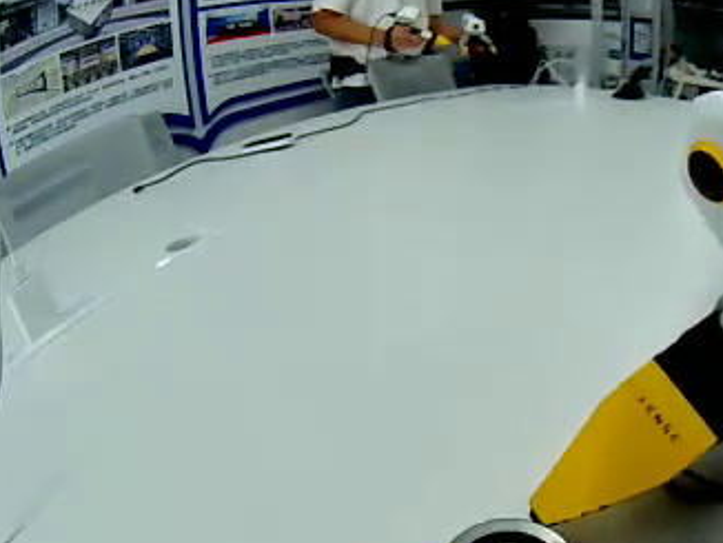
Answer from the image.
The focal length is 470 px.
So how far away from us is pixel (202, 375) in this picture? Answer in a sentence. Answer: Pixel (202, 375) sits 25.5 centimetres from the camera.
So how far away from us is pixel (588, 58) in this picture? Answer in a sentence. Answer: Pixel (588, 58) sits 219.5 centimetres from the camera.
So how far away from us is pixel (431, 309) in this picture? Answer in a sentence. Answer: Pixel (431, 309) sits 27.1 centimetres from the camera.
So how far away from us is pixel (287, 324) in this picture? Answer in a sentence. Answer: Pixel (287, 324) sits 28.5 centimetres from the camera.
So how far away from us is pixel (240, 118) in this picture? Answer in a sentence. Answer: Pixel (240, 118) sits 236.2 centimetres from the camera.
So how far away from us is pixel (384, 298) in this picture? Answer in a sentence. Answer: Pixel (384, 298) sits 29.0 centimetres from the camera.
